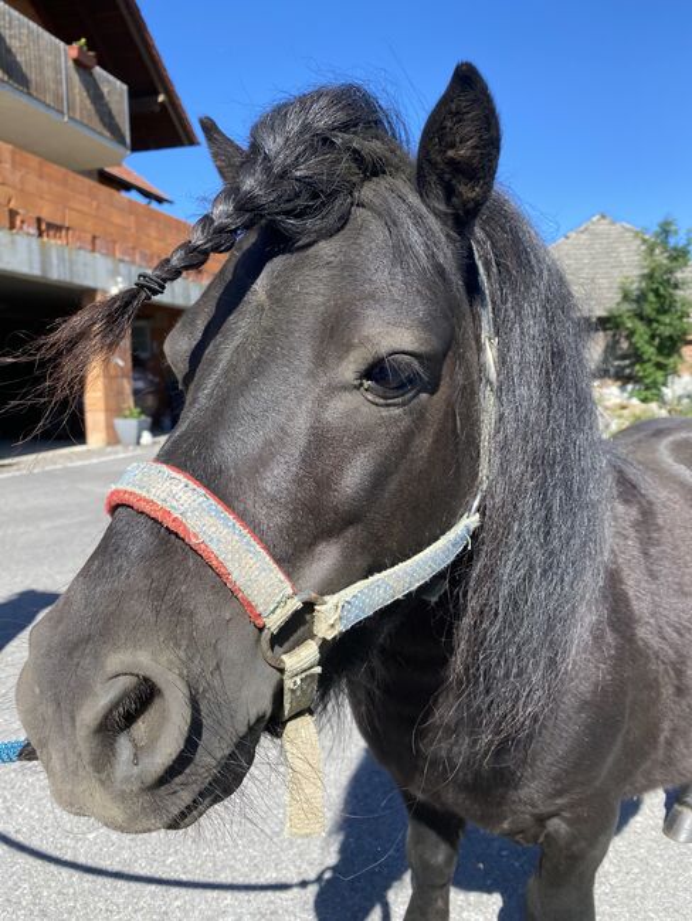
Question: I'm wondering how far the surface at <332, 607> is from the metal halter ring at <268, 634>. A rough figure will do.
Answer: Best guess: 5 cm.

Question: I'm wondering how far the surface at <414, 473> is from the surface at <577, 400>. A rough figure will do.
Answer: Best guess: 17 cm.

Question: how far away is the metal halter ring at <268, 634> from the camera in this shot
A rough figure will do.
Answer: I'd estimate 51 cm.

